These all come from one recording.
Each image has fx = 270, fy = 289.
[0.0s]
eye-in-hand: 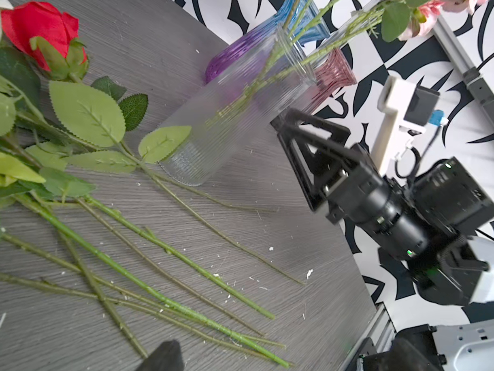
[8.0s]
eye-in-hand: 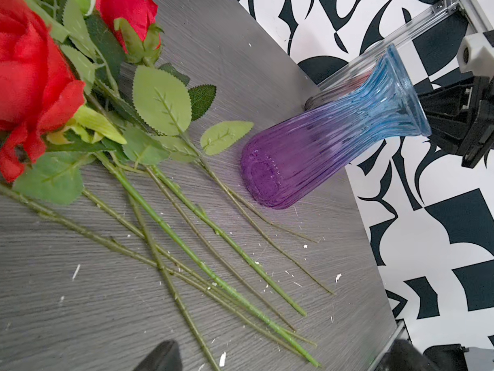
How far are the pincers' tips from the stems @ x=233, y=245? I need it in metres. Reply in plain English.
I estimate 0.221 meters.

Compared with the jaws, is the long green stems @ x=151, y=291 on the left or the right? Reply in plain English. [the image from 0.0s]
Left!

